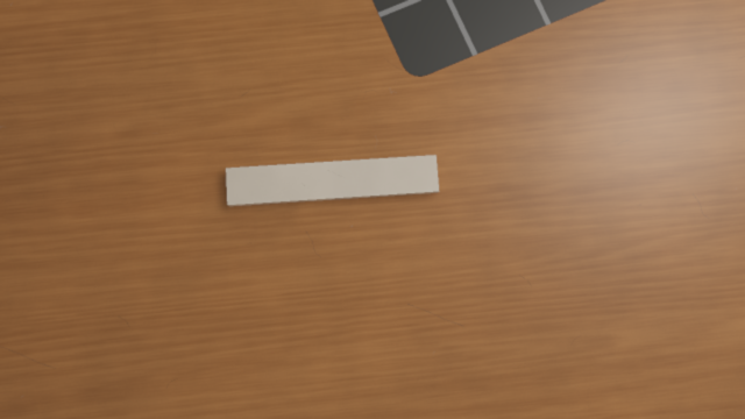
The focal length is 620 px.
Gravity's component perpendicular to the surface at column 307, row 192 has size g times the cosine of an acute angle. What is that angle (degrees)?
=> Roughly 0°.
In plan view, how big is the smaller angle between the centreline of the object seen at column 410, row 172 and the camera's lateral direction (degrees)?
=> Roughly 4°.
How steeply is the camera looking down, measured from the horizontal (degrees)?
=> Roughly 82°.
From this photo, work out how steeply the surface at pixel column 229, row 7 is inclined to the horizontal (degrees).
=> Roughly 0°.
